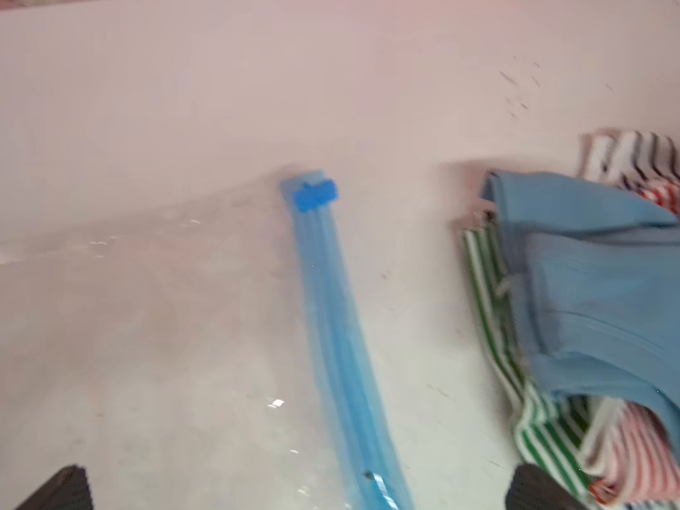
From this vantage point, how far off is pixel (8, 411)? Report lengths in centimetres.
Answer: Pixel (8, 411) sits about 24.2 cm away.
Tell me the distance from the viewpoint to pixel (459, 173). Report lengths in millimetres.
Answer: I'd say 371 mm.
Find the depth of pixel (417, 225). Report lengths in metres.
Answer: It's about 0.344 m away.
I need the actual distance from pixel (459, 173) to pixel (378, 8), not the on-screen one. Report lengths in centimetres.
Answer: roughly 18.6 cm
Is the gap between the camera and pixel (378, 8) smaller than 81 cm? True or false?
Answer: true
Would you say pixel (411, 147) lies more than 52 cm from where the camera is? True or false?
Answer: false
